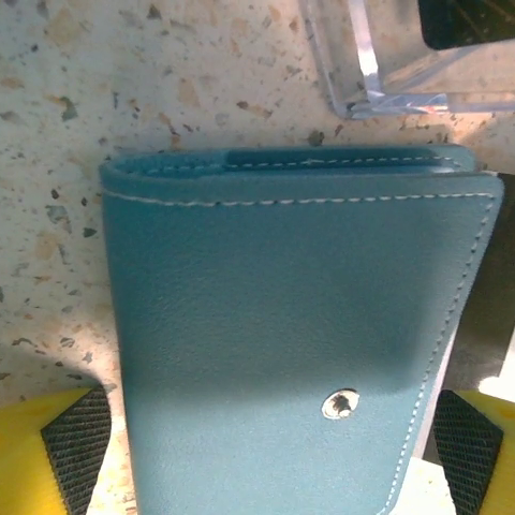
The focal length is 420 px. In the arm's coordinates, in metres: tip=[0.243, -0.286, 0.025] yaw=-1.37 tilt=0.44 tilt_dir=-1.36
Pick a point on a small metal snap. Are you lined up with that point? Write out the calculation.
Small metal snap: pixel (340, 405)
Where the gripper would land: (270, 410)
Gap right in the image ≈ 0.015 m
Gap up in the image ≈ 0.001 m
Image right, in the arm's axes = (cos(yaw), sin(yaw)) = (cos(-1.37), sin(-1.37)) = (0.199, -0.980)
Image up, in the arm's axes = (-sin(yaw), cos(yaw)) = (0.980, 0.199)
Move = gap right × image right + gap up × image up = 0.015 × (0.199, -0.980) + 0.001 × (0.980, 0.199) = (0.004, -0.015) m
Goal = tip + move = (0.243, -0.286) + (0.004, -0.015) = (0.247, -0.301) m
Distance to move = √(0.004² + (-0.015)²) = 0.016 m
Lined up (within 0.02 m)? 0.016 < 0.02, so yes
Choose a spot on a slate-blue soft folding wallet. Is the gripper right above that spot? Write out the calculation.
Slate-blue soft folding wallet: pixel (284, 278)
Where the gripper would land: (270, 410)
Gap right in the image ≈ 0.000 m
Gap up in the image ≈ 0.037 m
Image right, in the arm's axes = (cos(yaw), sin(yaw)) = (cos(-1.37), sin(-1.37)) = (0.199, -0.980)
Image up, in the arm's axes = (-sin(yaw), cos(yaw)) = (0.980, 0.199)
Move = gap right × image right + gap up × image up = 0.000 × (0.199, -0.980) + 0.037 × (0.980, 0.199) = (0.036, 0.007) m
Goal = tip + move = (0.243, -0.286) + (0.036, 0.007) = (0.279, -0.279) m
Distance to move = √(0.036² + 0.007²) = 0.037 m
Lined up (within 0.02 m)? 0.037 ≥ 0.02, so no
